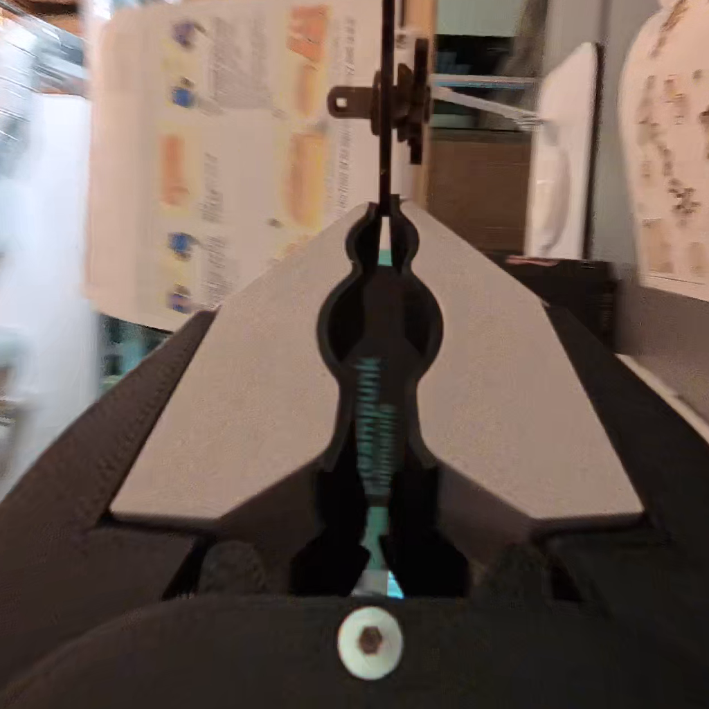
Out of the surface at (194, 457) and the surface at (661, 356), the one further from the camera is the surface at (661, 356).
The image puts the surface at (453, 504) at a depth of 7.3 cm.
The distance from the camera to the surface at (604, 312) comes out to 32.6 cm.
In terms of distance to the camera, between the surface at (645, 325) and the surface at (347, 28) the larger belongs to the surface at (347, 28).
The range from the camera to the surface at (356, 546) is 33.3 cm.
